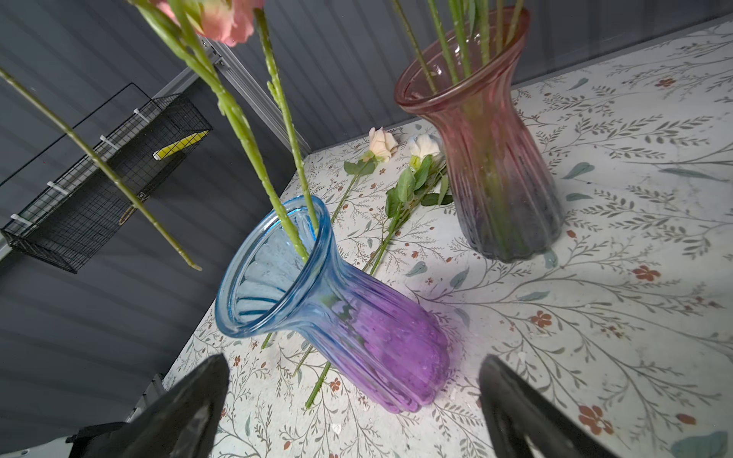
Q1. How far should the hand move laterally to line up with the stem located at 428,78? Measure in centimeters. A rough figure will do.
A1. 7 centimetres to the right

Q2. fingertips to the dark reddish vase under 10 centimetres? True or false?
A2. false

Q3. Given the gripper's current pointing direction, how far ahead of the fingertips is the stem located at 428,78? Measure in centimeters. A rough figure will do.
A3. 19 centimetres

